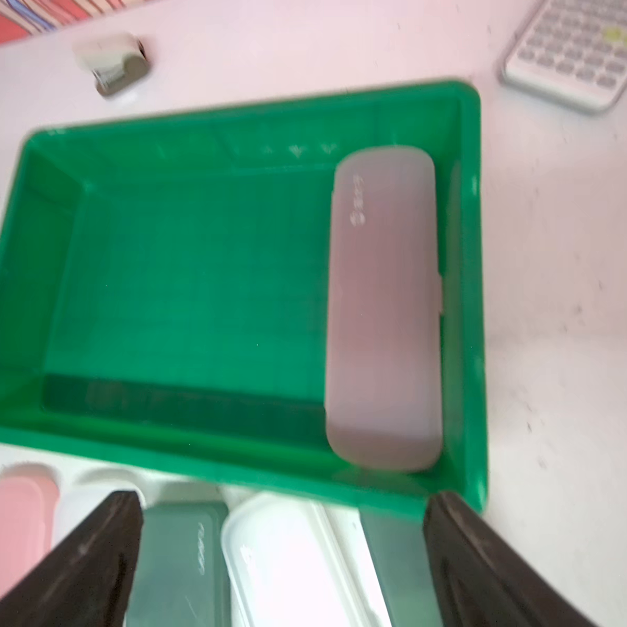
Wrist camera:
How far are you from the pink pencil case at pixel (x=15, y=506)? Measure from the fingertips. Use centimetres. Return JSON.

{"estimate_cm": 31.6}

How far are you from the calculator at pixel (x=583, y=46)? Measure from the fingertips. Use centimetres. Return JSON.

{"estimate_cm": 36.8}

